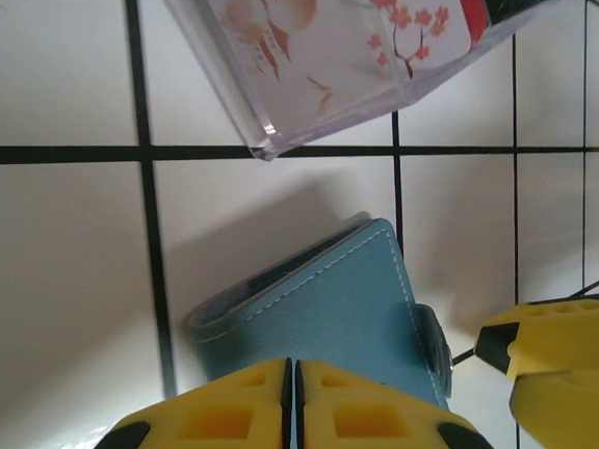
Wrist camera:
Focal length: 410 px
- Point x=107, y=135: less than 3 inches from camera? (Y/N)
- N
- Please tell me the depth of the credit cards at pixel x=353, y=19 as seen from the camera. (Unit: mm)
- 99 millimeters
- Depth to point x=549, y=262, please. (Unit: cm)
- 26.0 centimeters
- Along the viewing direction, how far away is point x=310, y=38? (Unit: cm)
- 10.4 centimeters
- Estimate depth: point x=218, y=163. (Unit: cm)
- 11.9 centimeters
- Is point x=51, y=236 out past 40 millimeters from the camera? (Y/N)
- Y
